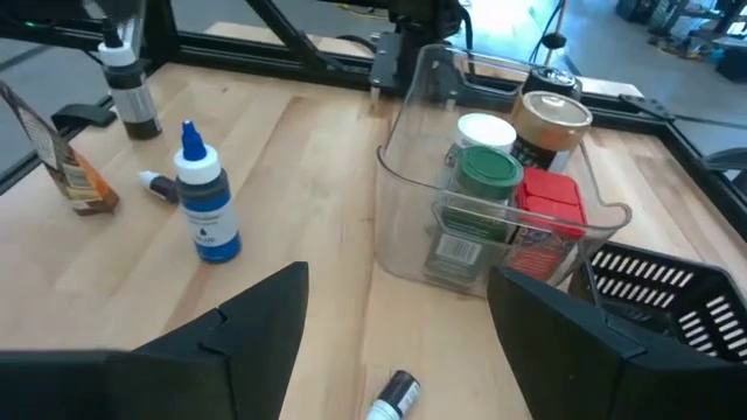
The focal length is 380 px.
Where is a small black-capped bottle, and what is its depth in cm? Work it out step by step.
Position in the image: (123, 68)
Opposite edges: (109, 85), (143, 74)
Size in pixels = sqrt((143 - 109)^2 + (85 - 74)^2) = 36 px
Actual size: about 3.3 cm
Distance from the camera = focal length * actual size / size in pixels = 380 * 3.3 / 36 = 34.8 cm
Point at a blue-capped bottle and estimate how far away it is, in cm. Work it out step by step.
Position in the image: (203, 188)
Opposite edges: (179, 198), (229, 185)
Size in pixels = sqrt((229 - 179)^2 + (198 - 185)^2) = 52 px
Actual size: about 3.4 cm
Distance from the camera = focal length * actual size / size in pixels = 380 * 3.4 / 52 = 24.8 cm
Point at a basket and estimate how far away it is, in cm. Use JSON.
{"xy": [675, 295], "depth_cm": 30.1}
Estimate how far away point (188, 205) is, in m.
0.262
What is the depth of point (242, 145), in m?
0.423
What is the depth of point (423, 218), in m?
0.260
